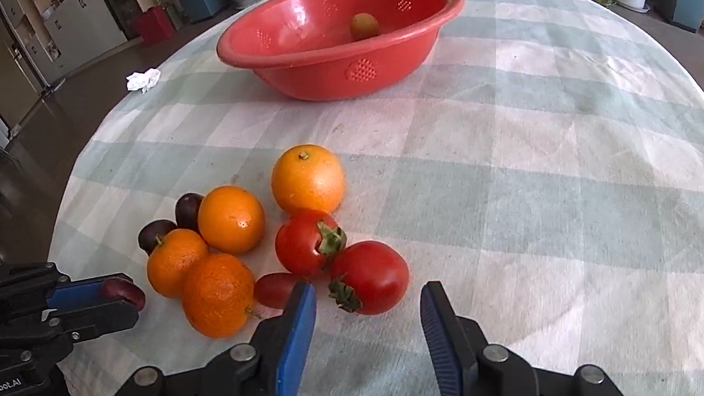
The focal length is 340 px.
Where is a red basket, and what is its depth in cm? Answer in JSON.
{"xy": [295, 41], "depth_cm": 29.6}
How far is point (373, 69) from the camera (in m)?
0.199
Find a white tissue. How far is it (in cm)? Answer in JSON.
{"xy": [138, 81], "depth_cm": 33.7}
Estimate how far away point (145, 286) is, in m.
0.175
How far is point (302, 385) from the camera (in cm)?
12.6
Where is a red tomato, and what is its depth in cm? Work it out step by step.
Pixel: (368, 276)
Endpoints: (330, 277), (409, 277)
Span in the image = 409 - 330 = 79 px
True span ≈ 3.1 cm
Distance = focal length · true span / span in the image = 340 · 3.1 / 79 = 13.3 cm
